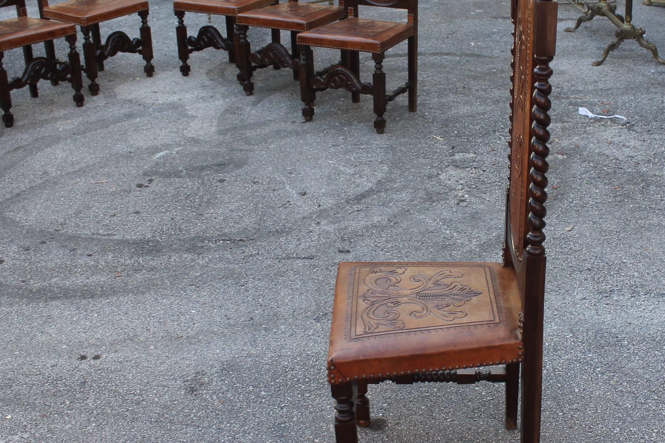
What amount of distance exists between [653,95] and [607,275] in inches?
107

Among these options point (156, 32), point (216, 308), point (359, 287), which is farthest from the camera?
point (156, 32)

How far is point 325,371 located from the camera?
10.5 feet

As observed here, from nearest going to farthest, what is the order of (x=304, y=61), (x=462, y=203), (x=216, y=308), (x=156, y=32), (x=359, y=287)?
(x=359, y=287) → (x=216, y=308) → (x=462, y=203) → (x=304, y=61) → (x=156, y=32)

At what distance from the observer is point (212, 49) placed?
7.61 m

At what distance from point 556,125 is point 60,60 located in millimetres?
3479

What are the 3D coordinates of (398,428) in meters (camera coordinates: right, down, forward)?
(0.21, 0.67, 2.87)

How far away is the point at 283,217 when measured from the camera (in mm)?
4461

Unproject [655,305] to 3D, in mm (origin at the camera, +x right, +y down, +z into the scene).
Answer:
(1294, 337, 3443)

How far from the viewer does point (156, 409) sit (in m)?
3.06

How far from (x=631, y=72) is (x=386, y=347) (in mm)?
4908

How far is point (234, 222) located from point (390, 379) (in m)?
2.13

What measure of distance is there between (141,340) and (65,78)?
3447 mm

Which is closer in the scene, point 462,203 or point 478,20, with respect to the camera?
point 462,203

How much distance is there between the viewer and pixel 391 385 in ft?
10.2

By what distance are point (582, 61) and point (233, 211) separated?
11.5 ft

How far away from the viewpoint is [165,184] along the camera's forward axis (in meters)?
4.94

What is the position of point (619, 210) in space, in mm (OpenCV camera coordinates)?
(1429, -55, 4300)

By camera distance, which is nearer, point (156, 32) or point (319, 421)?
point (319, 421)

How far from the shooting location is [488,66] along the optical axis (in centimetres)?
675

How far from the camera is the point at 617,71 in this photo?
650 cm

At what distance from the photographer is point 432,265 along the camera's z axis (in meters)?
2.68

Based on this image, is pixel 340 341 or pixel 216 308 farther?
pixel 216 308
